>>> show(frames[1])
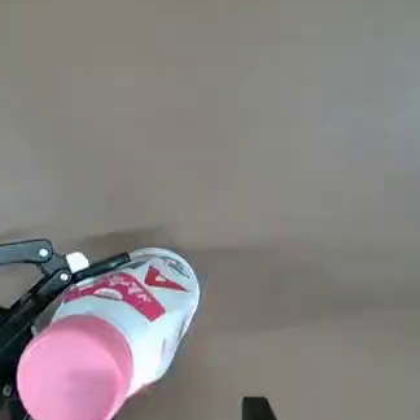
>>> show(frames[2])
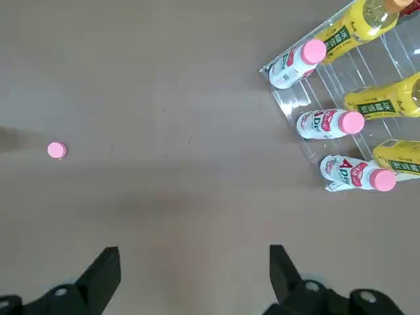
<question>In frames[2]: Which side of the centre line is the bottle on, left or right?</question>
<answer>right</answer>
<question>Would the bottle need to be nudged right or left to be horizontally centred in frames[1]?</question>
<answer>right</answer>
